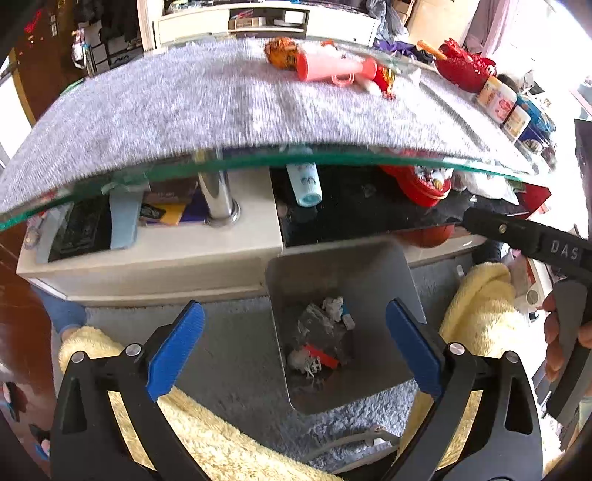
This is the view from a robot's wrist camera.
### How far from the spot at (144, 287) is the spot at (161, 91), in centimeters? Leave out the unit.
32.1

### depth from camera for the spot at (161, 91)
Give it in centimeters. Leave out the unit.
18.6

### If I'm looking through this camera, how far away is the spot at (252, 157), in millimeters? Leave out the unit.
146

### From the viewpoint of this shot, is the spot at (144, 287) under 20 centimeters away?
no

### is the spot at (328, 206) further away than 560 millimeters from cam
no

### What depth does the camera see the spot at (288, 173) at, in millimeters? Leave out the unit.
368

